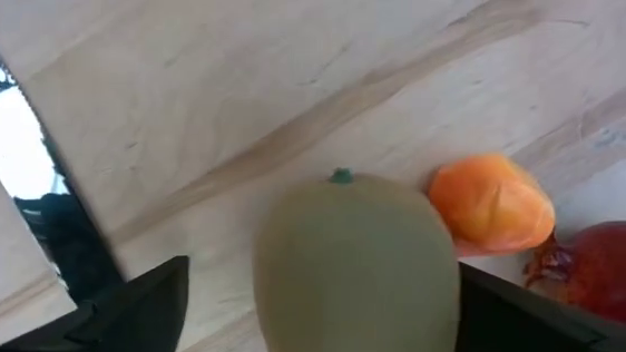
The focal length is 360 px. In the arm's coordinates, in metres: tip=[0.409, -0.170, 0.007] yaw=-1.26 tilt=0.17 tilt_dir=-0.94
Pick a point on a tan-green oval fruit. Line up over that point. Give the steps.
Tan-green oval fruit: at (360, 277)
Going straight down, the gripper lands at: (305, 266)
Error right in the image: about 0.005 m
Error up in the image: about 0.011 m (as if seen from straight overhead; perspective puts the point's pixel below the landing spot)
Image right, in the arm's axes = (cos(yaw), sin(yaw)) = (cos(-1.26), sin(-1.26)) = (0.306, -0.952)
Image up, in the arm's axes = (-sin(yaw), cos(yaw)) = (0.952, 0.306)
Move = error right * image right + error up * image up = 0.005 * (0.306, -0.952) + 0.011 * (0.952, 0.306) = (0.012, -0.001) m
Target = tip + move = (0.409, -0.170) + (0.012, -0.001) = (0.421, -0.171) m
Length of the move = sqrt(0.012^2 + (-0.001)^2) = 0.012 m
Lined up before the move (within 0.02 m)? 0.012 < 0.02, so yes
